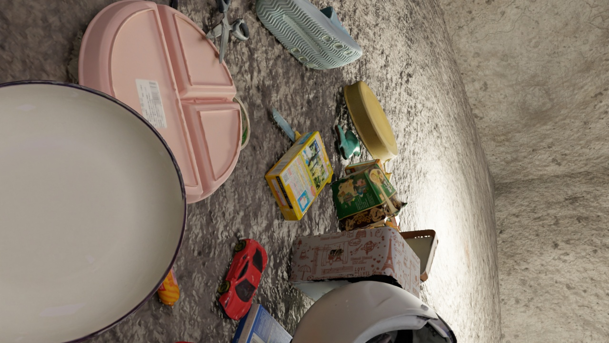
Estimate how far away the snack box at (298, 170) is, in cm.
71.3
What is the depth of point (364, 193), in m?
0.812
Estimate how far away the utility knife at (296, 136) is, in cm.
76.9
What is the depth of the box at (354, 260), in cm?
72.9
